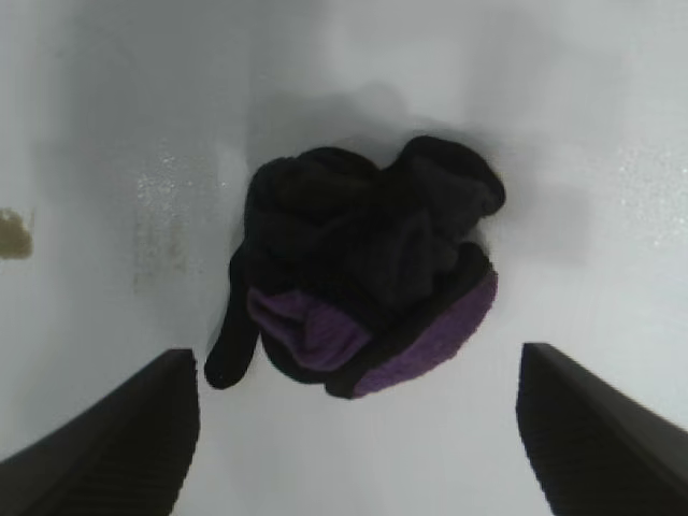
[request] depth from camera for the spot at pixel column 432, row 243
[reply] ~15.3 centimetres
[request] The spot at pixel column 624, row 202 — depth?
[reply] ~16.6 centimetres
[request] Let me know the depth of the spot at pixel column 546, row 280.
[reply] ~17.7 centimetres
